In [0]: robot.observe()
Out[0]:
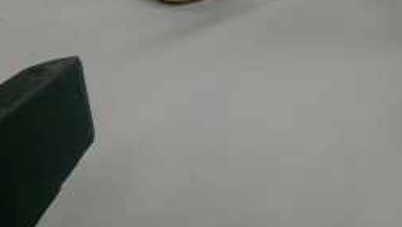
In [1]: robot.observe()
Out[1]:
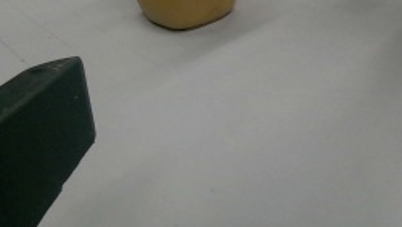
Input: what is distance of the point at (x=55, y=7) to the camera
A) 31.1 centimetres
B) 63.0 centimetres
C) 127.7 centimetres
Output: A
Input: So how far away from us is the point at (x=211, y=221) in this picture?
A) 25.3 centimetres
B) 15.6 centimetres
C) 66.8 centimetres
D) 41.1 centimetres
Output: B
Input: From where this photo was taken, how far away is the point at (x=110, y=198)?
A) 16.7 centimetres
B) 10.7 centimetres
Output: A
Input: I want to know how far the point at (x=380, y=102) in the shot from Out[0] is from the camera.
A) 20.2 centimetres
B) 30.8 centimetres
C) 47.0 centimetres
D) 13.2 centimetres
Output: A
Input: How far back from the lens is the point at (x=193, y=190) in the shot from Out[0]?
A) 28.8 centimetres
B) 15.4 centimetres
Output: B
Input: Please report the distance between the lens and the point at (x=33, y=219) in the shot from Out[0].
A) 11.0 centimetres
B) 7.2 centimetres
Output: B
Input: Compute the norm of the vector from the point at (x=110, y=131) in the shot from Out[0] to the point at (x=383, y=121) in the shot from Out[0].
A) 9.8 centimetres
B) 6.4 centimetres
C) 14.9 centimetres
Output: C
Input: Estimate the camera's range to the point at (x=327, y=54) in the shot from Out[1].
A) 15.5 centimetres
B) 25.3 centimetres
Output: B
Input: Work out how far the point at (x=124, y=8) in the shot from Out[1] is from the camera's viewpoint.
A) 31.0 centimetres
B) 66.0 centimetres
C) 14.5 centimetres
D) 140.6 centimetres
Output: A
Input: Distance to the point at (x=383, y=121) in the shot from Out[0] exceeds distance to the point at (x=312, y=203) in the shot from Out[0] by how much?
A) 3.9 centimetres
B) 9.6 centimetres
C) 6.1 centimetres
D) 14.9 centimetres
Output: A
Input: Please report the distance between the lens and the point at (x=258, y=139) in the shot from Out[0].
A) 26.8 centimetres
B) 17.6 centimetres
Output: B
